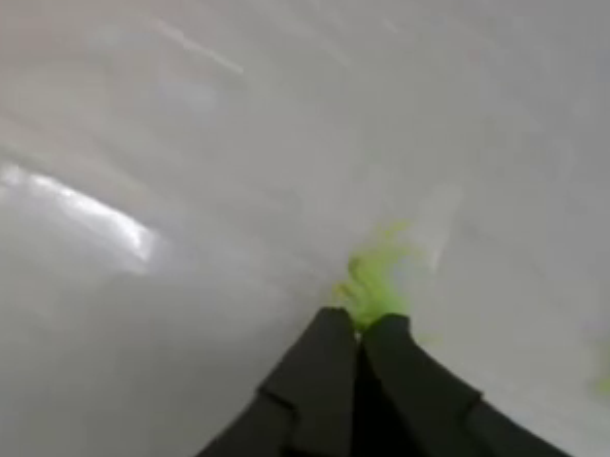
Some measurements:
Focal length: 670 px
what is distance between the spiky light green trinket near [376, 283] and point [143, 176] Just about 49 millimetres.
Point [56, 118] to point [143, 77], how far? It comes to 18 millimetres.
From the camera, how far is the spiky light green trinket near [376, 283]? 131 millimetres, roughly.
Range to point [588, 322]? Point [588, 322] sits about 139 millimetres away.
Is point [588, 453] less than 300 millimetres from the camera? Yes
